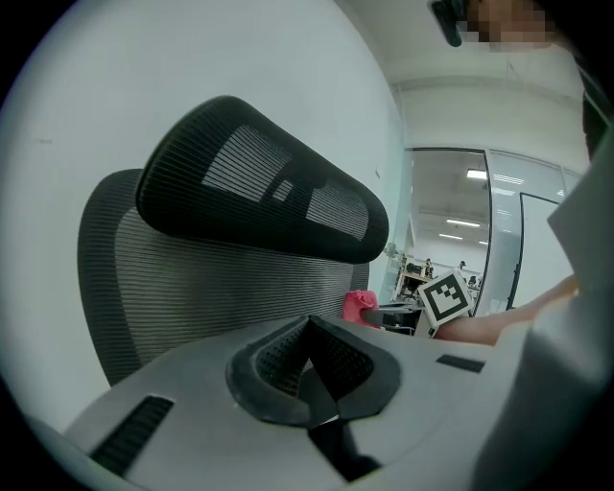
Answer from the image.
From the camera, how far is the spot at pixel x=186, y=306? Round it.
I'd say 13 centimeters.
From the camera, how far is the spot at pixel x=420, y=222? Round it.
I'd say 516 centimeters.
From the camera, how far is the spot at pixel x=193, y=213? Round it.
I'd say 11 centimeters.
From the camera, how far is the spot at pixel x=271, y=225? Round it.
I'd say 18 centimeters.
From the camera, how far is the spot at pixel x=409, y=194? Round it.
I'd say 122 centimeters.
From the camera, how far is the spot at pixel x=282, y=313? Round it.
I'd say 21 centimeters.
